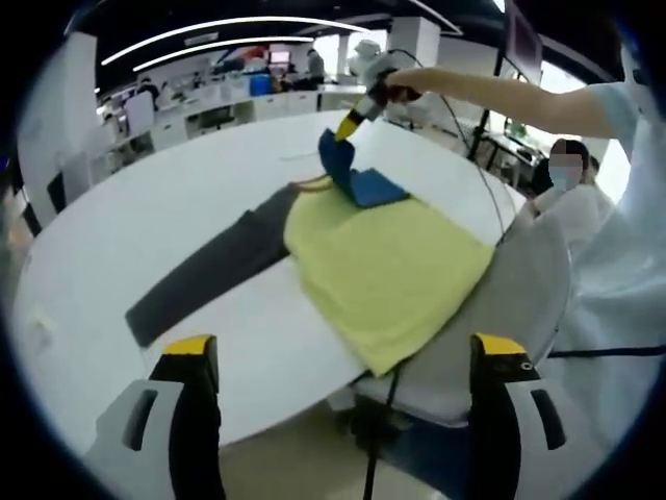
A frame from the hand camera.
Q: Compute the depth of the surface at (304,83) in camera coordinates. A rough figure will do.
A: 86 in.
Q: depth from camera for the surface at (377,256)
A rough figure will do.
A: 15 in.
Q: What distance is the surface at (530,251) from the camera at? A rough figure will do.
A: 17 in.
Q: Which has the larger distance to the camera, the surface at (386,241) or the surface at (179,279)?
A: The surface at (386,241).
